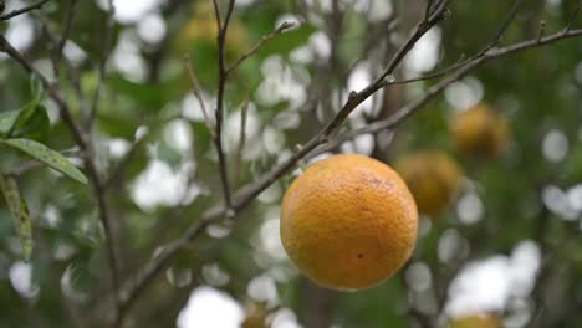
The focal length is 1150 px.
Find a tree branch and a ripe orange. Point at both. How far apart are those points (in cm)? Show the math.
Tree branch: pixel (260, 45), depth: about 62.1 cm
Ripe orange: pixel (348, 223), depth: about 60.1 cm
Gap in the image plane: about 10.6 cm
Depth gap = 62.1 - 60.1 = 2.0 cm
Straight-line distance = sqrt(gap in the image plane^2 + depth gap^2) = sqrt(10.6^2 + 2.0^2) = 10.8 cm
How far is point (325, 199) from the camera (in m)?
0.61
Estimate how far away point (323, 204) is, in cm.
60.6
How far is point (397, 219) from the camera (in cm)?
61.2
